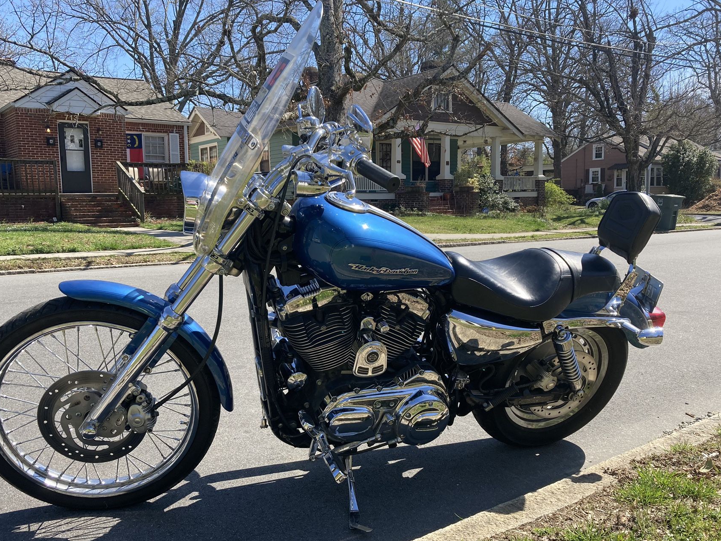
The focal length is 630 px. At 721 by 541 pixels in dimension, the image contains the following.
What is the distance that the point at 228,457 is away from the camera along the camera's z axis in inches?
137

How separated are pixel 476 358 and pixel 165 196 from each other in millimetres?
20457

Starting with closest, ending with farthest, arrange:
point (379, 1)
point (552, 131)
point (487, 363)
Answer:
point (487, 363)
point (379, 1)
point (552, 131)

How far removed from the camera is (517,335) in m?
3.11

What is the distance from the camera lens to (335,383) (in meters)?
2.80

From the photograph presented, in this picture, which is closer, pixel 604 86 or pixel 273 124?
pixel 273 124

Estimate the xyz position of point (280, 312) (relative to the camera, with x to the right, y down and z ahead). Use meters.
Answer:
(-0.34, 0.18, 2.66)

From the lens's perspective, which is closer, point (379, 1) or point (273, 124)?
point (273, 124)

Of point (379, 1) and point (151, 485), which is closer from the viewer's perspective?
point (151, 485)

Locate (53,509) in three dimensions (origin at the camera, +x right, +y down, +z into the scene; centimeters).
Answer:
(-143, 111, 287)

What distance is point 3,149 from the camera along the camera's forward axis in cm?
2262

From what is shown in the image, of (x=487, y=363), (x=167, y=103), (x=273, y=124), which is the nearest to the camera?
(x=273, y=124)

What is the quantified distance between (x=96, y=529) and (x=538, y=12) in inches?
1539

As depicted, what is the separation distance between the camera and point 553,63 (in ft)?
116

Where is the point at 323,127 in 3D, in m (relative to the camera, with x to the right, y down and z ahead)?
(-0.16, -0.61, 2.67)

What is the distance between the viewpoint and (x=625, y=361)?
361 cm

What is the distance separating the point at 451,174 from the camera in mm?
31873

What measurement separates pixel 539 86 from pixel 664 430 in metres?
38.4

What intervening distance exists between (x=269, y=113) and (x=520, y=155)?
193 feet

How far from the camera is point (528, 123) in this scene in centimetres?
3523

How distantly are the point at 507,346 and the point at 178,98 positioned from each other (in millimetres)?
16676

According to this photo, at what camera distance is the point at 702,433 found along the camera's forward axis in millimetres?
3591

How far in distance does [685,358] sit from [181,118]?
943 inches
